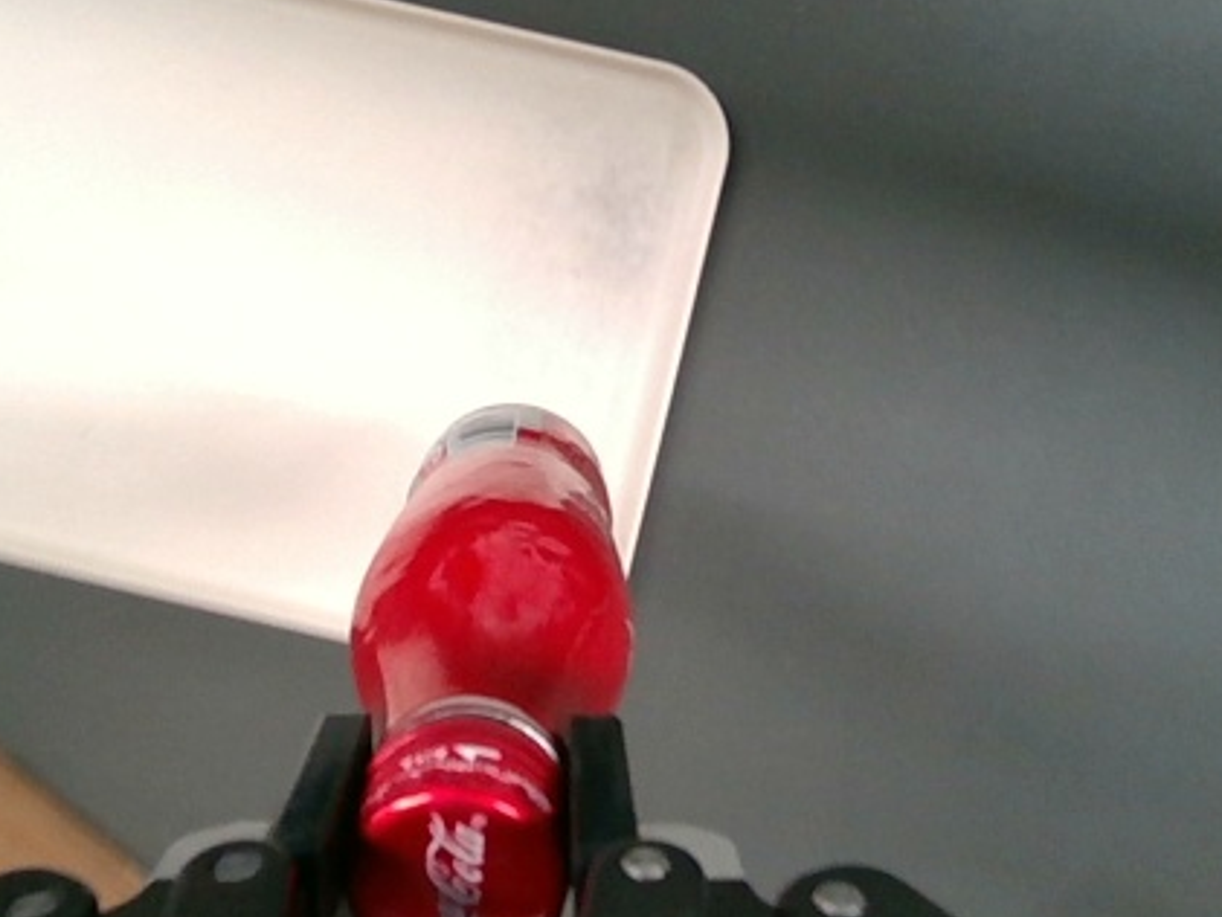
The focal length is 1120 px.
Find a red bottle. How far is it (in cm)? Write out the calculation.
Pixel: (494, 619)
Opposite edges: (361, 693), (619, 693)
Size in pixels = 619 − 361 = 258 px
Physical size ≈ 4.2 cm
Depth = focal length × physical size ÷ size in pixels = 1120 × 4.2 ÷ 258 = 18.2 cm
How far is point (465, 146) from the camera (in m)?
0.48
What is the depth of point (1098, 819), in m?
0.50
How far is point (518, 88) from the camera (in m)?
0.47
